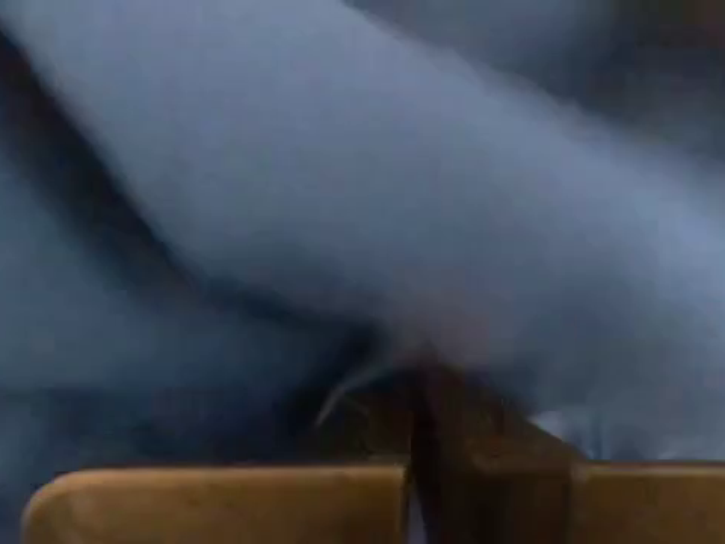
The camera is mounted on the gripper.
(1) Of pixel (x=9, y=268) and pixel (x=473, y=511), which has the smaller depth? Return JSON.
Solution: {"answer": "pixel (x=473, y=511)"}
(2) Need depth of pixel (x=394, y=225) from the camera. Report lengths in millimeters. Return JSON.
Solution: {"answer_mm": 96}
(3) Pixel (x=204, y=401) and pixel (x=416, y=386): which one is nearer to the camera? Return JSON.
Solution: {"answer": "pixel (x=416, y=386)"}
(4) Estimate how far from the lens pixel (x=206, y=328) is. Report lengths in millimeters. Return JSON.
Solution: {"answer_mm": 109}
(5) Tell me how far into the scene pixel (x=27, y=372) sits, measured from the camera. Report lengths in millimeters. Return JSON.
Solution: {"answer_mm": 105}
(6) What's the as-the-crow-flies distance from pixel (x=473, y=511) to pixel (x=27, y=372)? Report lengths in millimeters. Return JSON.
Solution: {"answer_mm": 97}
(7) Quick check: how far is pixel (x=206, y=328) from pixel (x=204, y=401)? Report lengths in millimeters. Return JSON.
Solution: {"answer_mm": 17}
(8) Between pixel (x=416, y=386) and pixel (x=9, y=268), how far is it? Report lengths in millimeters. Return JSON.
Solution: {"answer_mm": 88}
